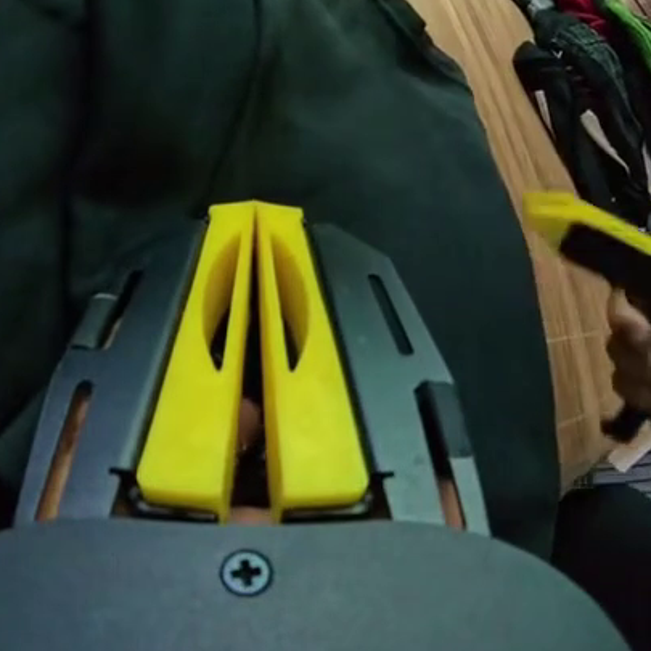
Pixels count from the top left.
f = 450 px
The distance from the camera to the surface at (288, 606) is 51 millimetres.
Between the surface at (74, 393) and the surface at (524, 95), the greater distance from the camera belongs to the surface at (524, 95).
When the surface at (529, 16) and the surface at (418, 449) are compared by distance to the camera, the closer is the surface at (418, 449).
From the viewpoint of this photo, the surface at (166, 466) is 67 millimetres away.
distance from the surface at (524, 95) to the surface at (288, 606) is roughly 668 millimetres
